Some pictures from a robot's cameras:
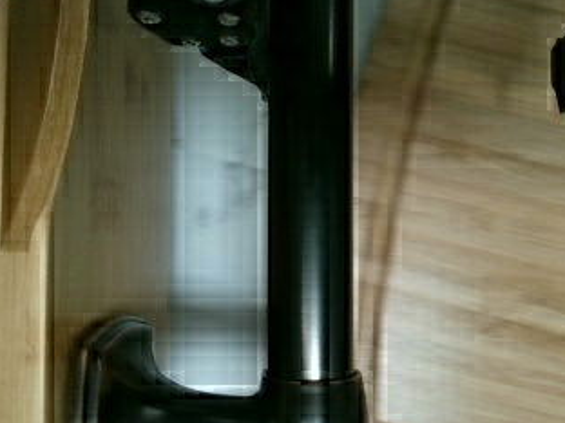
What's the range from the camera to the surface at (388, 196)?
Around 20.8 cm
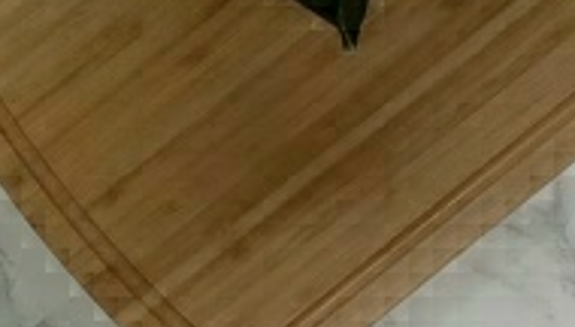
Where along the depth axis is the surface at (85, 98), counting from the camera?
Around 46.6 cm
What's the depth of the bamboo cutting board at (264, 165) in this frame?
Around 45.1 cm
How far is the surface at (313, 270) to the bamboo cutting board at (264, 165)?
Around 5.6 cm
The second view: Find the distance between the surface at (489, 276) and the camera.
Around 44.4 cm
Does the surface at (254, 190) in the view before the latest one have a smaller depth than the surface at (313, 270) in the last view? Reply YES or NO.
YES
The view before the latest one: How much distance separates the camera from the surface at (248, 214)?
Around 22.6 cm
